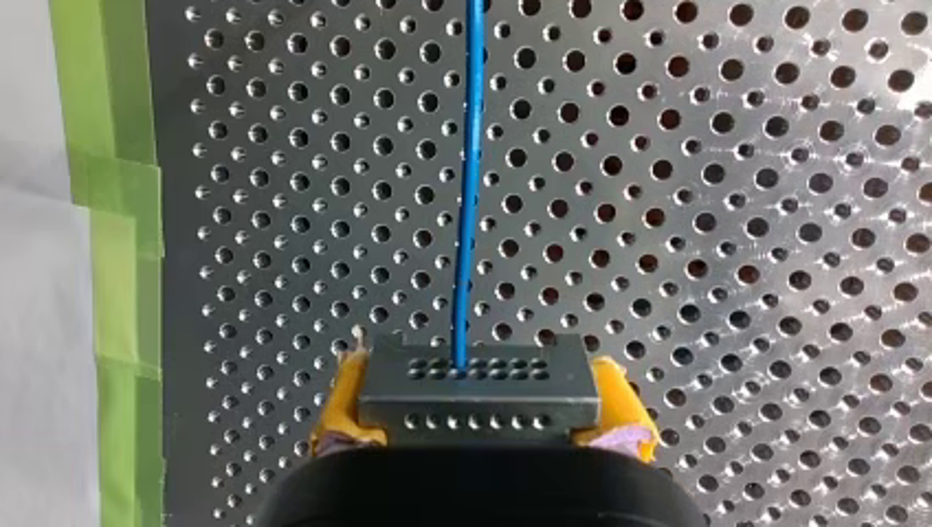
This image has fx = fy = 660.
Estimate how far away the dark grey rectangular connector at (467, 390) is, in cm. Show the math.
Physical span ~ 4.0 cm
Edges: (361, 390), (596, 390)
Span in pixels = 596 - 361 = 235 px
Distance from the camera = focal length * physical span / span in pixels = 660 * 4.0 / 235 = 11.2 cm
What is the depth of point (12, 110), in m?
0.328
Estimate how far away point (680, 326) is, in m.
0.289
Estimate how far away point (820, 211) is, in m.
0.265
